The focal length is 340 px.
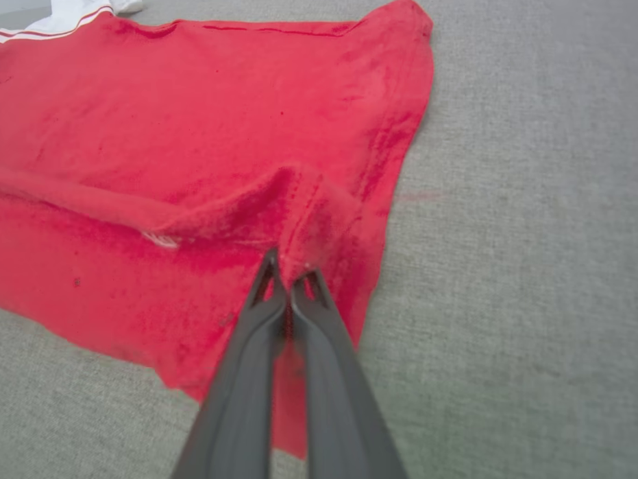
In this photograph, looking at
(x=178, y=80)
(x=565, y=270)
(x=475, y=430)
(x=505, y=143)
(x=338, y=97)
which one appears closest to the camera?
(x=475, y=430)

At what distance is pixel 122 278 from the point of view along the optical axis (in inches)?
6.07

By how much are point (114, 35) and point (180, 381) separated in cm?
29.4

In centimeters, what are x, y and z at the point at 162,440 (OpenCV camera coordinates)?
(-6.1, 7.9, 12.4)

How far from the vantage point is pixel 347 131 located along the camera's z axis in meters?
0.176

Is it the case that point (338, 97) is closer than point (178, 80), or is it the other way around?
point (338, 97)

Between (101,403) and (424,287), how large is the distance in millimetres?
144

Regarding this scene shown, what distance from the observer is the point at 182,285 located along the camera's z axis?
0.490ft

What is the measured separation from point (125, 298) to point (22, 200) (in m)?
0.107

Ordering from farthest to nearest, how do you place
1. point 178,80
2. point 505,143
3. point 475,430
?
1. point 178,80
2. point 505,143
3. point 475,430

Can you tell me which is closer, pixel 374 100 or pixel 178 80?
pixel 374 100

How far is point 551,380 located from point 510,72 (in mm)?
163

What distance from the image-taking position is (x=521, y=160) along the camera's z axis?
163 mm

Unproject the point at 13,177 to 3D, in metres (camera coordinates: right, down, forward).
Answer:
(-0.180, -0.037, 0.175)

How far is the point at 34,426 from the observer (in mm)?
130

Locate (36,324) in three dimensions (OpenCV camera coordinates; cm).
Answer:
(-14.1, 4.3, 15.1)

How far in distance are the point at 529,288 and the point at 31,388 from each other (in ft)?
0.717

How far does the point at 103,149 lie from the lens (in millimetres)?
196

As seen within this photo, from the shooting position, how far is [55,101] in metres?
0.230

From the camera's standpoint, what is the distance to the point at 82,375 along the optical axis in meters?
0.137

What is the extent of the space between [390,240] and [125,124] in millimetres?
183

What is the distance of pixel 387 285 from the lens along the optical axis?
0.140 metres
